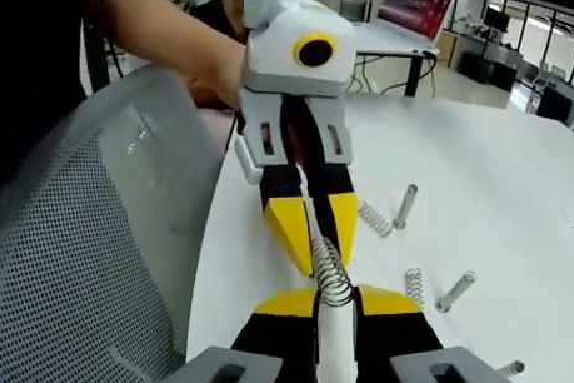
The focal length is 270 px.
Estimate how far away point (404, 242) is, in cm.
28.6
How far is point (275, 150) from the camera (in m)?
0.167
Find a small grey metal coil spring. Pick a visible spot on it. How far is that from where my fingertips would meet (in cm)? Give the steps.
Where the fingertips would meet: at (335, 293), depth: about 12.5 cm
Small grey metal coil spring: at (335, 287), depth: about 12.2 cm
Ahead = object depth - fingertip depth = 12.2 - 12.5 = -0.3 cm
Right of the fingertips: about 0.0 cm
Down from the fingertips: about -0.5 cm
Total distance = sqrt(ahead^2 + right^2 + down^2) = sqrt((-0.3)^2 + 0.0^2 + (-0.5)^2) = 0.6 cm
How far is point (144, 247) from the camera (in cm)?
20.0
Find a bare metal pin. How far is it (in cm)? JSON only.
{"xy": [444, 303], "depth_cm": 21.1}
